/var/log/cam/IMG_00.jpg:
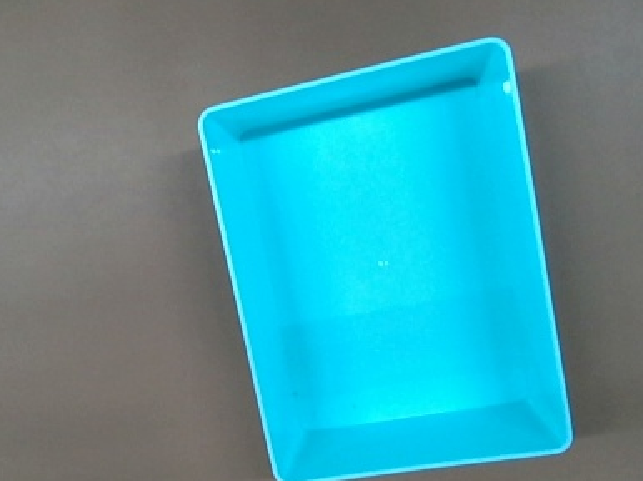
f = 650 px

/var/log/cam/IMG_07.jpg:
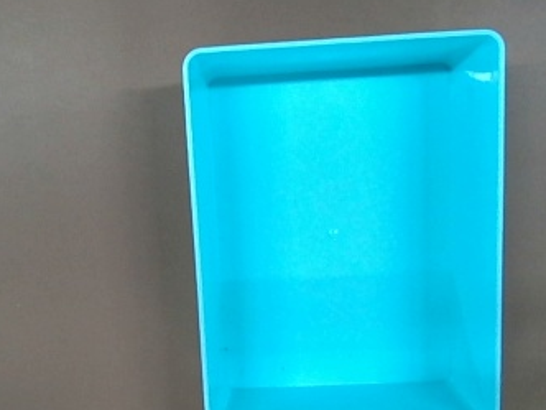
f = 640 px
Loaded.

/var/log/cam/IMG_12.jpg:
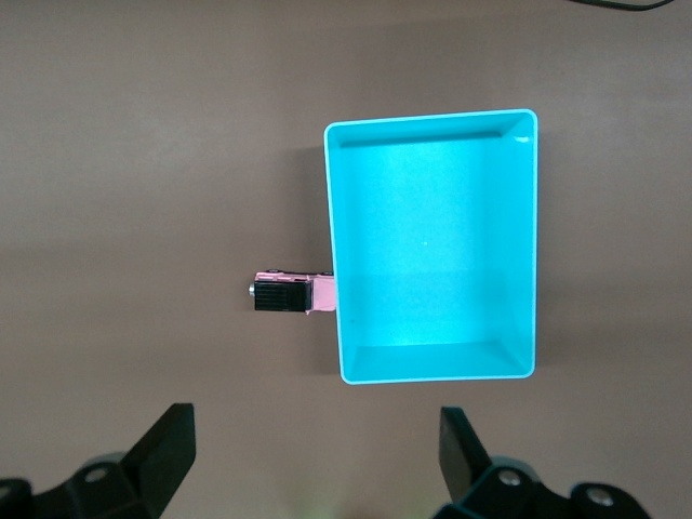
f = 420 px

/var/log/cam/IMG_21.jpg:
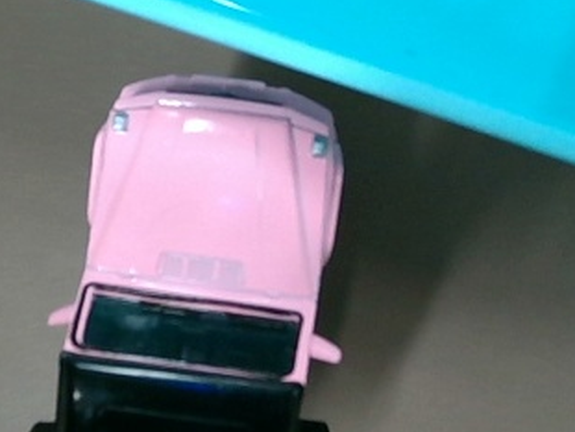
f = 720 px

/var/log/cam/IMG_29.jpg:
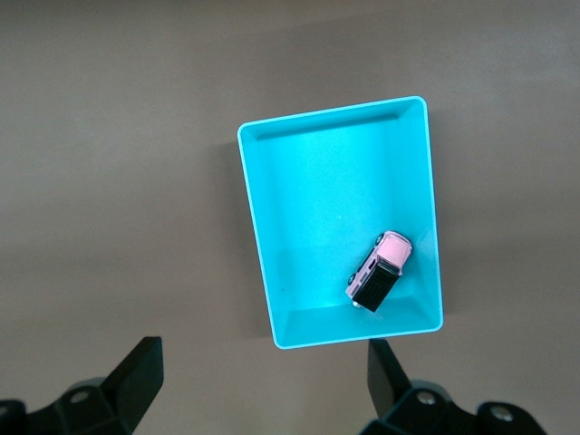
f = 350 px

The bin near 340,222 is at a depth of 58.0 centimetres.
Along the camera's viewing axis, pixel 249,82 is 54.4 centimetres out.
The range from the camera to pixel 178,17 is 53.0 centimetres.
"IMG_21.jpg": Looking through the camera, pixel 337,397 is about 25.8 centimetres away.
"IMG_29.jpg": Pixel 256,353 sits 62.8 centimetres from the camera.
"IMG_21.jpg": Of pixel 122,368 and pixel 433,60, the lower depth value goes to pixel 122,368.
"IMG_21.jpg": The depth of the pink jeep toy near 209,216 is 14.2 centimetres.
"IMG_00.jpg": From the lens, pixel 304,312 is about 63.2 centimetres away.
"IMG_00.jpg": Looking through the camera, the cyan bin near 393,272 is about 62.2 centimetres away.
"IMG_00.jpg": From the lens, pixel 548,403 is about 54.5 centimetres away.
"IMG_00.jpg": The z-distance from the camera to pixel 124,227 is 64.3 centimetres.
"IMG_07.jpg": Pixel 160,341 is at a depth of 62.1 centimetres.
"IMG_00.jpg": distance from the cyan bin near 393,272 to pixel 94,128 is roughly 32.9 centimetres
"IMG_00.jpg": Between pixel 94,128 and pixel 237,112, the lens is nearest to pixel 237,112.
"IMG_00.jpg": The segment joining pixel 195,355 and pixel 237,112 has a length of 25.3 centimetres.
